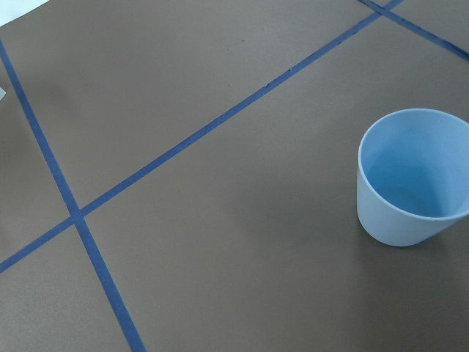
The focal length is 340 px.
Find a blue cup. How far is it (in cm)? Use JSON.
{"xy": [412, 175], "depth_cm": 26.2}
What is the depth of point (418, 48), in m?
0.354
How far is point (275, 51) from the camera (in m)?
0.390
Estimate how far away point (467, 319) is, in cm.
23.0
